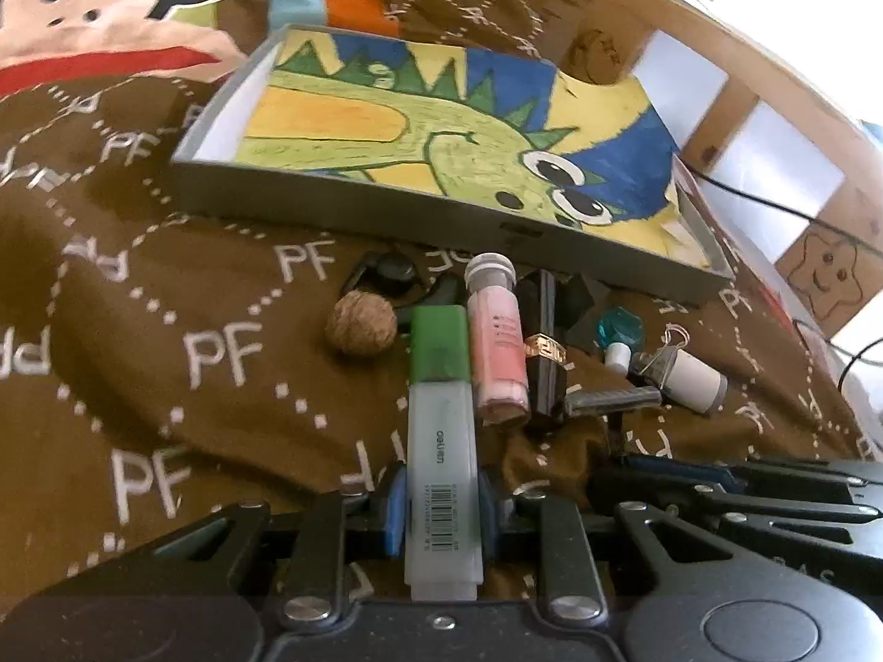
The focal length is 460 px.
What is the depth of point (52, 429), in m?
0.11
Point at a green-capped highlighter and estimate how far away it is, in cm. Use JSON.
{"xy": [442, 567], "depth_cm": 11.7}
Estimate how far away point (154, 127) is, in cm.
20.7
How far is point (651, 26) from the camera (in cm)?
46.0
